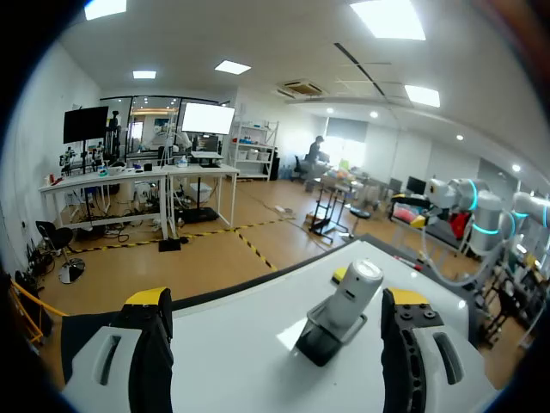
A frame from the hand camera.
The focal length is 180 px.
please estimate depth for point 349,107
Approximately 3.77 m.
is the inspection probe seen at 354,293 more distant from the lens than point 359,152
nope
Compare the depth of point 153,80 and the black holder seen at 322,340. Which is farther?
Probably point 153,80.
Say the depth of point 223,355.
0.22 m or so.
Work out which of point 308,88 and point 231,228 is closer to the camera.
Point 231,228 is closer to the camera.
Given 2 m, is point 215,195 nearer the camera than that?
nope
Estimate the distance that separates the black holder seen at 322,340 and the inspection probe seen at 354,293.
Roughly 0.10 m in a straight line.
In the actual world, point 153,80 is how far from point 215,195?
~3.76 m
